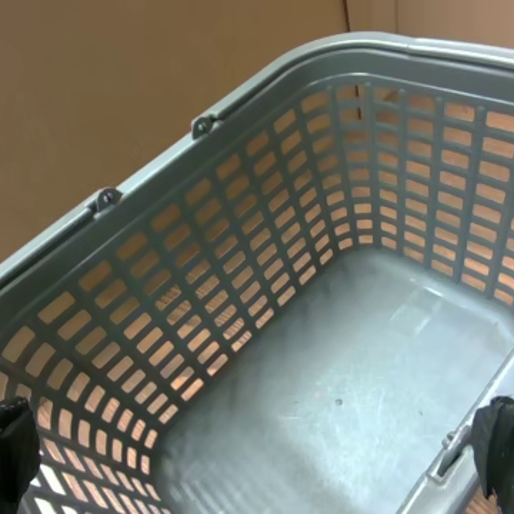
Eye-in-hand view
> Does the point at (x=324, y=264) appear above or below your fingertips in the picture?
Above.
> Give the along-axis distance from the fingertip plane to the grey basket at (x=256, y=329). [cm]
36.2 centimeters.
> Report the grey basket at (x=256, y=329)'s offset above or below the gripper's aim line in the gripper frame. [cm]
Down by 22.9 centimeters.
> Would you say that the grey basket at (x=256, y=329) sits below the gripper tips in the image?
No.
